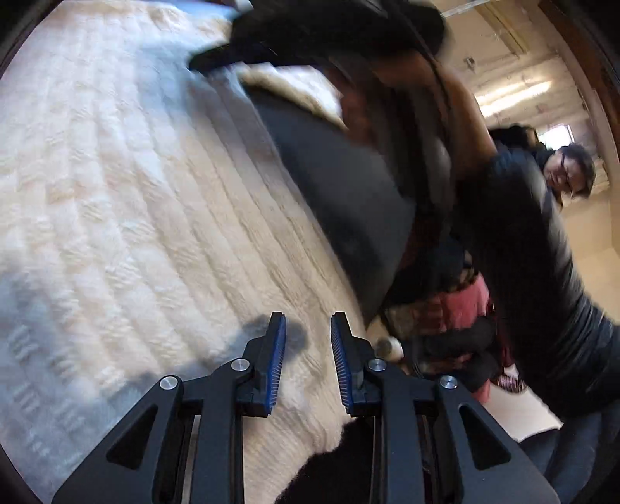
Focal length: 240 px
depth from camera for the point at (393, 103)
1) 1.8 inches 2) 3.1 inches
2)
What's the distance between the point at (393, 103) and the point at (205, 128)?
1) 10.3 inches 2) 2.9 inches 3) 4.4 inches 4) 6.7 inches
3)
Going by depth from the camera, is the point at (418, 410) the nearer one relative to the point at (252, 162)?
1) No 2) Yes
2)
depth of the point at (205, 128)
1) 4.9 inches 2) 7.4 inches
1)
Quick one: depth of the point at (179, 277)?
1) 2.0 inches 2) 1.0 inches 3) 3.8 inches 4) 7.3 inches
3)
